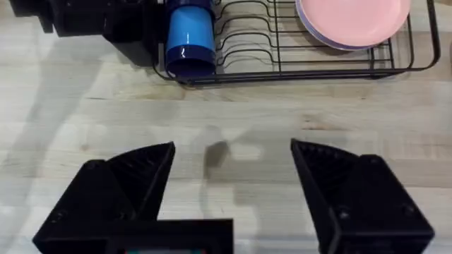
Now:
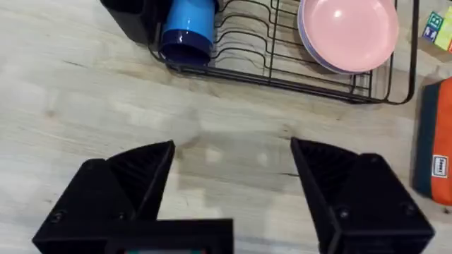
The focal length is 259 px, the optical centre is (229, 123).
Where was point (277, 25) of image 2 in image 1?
[278, 18]
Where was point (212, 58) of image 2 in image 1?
[219, 65]
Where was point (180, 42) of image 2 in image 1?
[183, 57]
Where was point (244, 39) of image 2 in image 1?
[246, 39]
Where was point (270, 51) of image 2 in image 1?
[275, 45]
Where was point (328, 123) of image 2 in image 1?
[351, 104]
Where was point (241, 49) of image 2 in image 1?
[245, 49]
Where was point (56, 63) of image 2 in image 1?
[81, 101]
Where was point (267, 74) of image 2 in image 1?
[277, 68]
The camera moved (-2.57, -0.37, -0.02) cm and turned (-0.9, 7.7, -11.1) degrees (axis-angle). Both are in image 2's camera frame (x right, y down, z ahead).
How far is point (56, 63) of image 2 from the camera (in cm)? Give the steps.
In image 1: (81, 101)
Lens distortion: small
With the camera's turn undone = (81, 101) rotated by (0.9, -7.7, 11.1) degrees = (39, 60)
Shift in x = 39 - 56 = -17 px
Pixels from centre = 39 - 229 = -190 px
Depth = (focal length * move right - pixels from centre * move ahead) / shift = (259 * (-2.57) - (-190) * (-0.02)) / (-17) = (-665.63 - 3.8) / (-17) = -669.43 / (-17) = 39.4 cm
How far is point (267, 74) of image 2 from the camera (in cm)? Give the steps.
In image 1: (277, 68)
Lens distortion: small
With the camera's turn undone = (277, 68) rotated by (0.9, -7.7, 11.1) degrees = (252, 72)
Shift in x = 252 - 267 = -15 px
Pixels from centre = 252 - 229 = 23 px
Depth = (focal length * move right - pixels from centre * move ahead) / shift = (259 * (-2.57) - 23 * (-0.02)) / (-15) = (-665.63 - (-0.46)) / (-15) = -665.17 / (-15) = 44.3 cm
